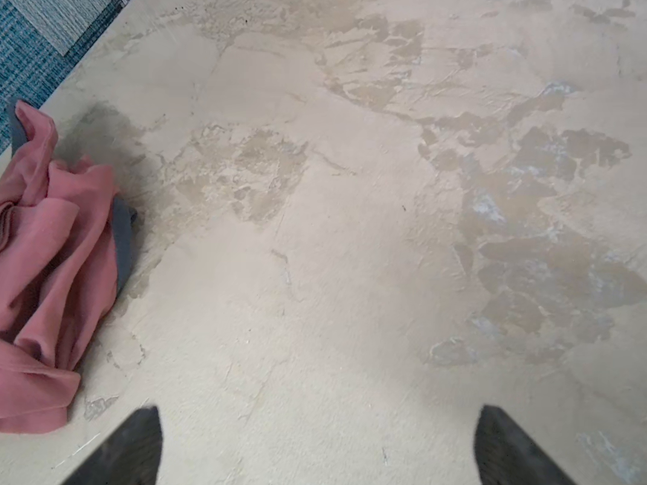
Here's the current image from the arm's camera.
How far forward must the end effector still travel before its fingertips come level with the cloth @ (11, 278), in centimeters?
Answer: 15.6 cm
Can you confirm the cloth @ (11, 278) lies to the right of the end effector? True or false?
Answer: false
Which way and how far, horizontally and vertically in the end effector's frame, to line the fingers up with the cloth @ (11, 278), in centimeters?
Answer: left: 19.5 cm and down: 7.2 cm
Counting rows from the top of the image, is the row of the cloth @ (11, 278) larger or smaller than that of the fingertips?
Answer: smaller
